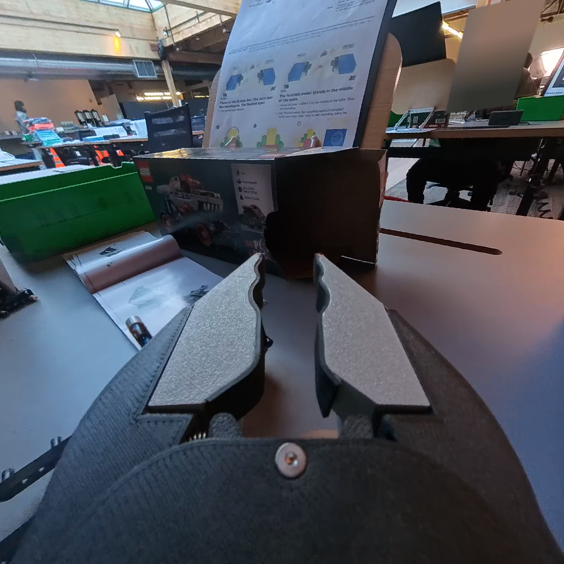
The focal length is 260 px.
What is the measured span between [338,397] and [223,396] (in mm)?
30

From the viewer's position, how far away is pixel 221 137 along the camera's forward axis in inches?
18.76

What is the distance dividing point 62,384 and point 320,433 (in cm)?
22.1

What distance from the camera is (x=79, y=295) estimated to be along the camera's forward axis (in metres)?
0.349

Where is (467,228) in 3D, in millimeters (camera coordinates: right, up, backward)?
(303, 87, -410)

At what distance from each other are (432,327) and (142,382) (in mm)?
247

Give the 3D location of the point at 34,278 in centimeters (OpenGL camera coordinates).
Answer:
(-36.9, 0.5, -40.1)

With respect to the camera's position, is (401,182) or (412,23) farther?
(401,182)

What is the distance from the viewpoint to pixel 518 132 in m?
1.099

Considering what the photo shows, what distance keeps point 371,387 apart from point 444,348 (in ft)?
0.632

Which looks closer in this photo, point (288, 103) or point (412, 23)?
point (288, 103)

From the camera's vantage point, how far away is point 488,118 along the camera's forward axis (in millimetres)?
1518

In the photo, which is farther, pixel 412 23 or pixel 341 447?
pixel 412 23

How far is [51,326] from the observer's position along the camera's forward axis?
298 mm

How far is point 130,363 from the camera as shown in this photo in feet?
0.244

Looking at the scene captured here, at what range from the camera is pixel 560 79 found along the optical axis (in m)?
1.560

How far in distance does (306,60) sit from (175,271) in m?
0.365

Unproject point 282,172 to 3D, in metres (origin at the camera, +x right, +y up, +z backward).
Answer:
(0.002, 0.112, -0.266)

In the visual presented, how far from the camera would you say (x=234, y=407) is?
0.069 metres

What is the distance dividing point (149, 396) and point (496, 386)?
22.9 cm

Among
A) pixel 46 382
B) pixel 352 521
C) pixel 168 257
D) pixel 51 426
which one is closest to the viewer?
pixel 352 521

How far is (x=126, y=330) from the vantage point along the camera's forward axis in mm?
275

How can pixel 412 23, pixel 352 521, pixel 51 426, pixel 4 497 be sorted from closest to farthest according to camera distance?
pixel 352 521 → pixel 4 497 → pixel 51 426 → pixel 412 23
